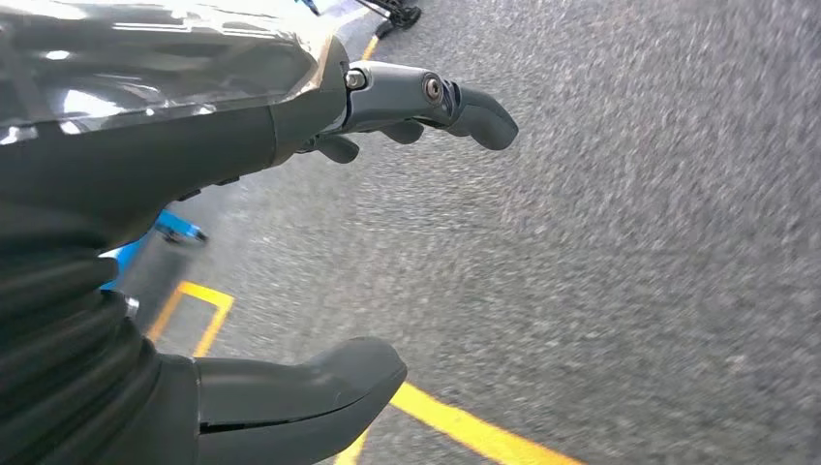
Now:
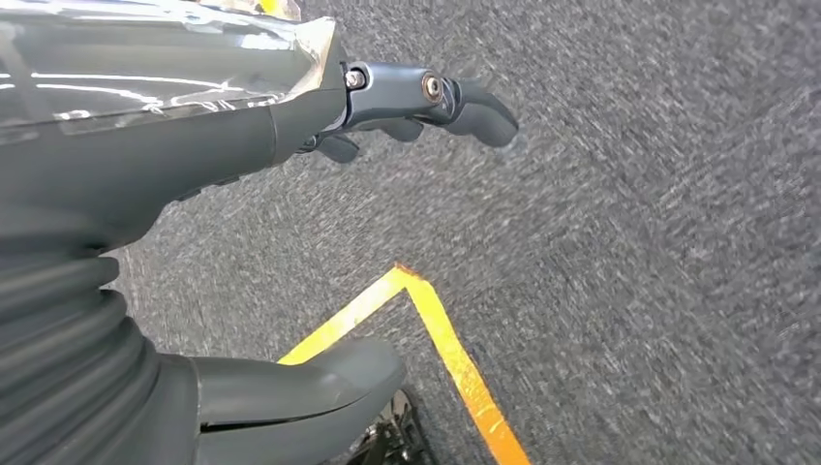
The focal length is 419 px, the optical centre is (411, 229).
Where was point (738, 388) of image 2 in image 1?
out of view
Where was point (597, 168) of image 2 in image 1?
moved
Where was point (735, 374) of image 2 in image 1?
out of view
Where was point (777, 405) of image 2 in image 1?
out of view
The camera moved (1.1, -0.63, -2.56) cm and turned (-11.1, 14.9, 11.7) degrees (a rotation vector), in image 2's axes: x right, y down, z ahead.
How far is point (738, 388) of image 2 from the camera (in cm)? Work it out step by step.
Same point in image 1: out of view, so can't triangulate
Estimated depth: about 9.1 cm
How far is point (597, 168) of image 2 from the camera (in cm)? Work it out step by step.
Same point in image 1: it moved, so can't triangulate
Estimated depth: about 11.1 cm
